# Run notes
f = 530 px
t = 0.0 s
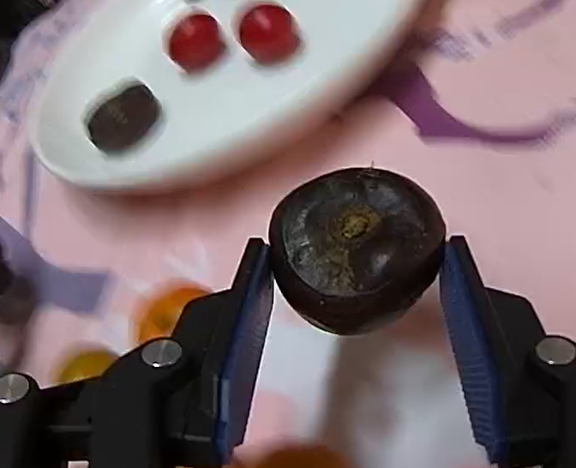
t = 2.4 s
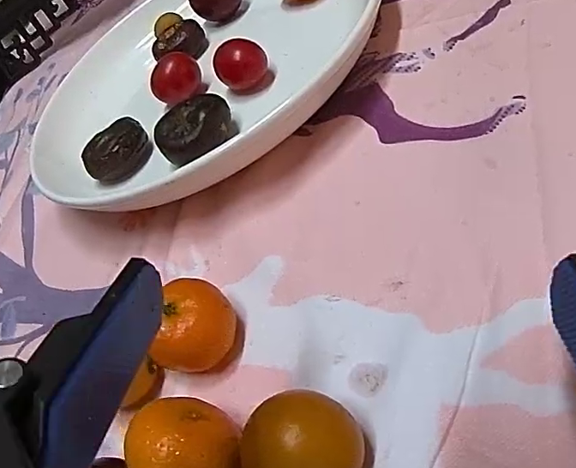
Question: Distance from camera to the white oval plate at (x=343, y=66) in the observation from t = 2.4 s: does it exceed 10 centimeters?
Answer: yes

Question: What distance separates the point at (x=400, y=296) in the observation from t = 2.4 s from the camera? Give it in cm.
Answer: approx. 18.7 centimeters

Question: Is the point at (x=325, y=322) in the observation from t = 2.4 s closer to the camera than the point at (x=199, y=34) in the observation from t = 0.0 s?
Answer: yes

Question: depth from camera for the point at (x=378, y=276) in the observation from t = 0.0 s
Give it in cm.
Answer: approx. 11.5 centimeters

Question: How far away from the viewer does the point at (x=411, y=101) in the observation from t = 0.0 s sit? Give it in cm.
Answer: approx. 21.0 centimeters

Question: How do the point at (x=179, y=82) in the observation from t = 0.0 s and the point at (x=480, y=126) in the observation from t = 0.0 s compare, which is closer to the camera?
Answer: the point at (x=480, y=126) in the observation from t = 0.0 s

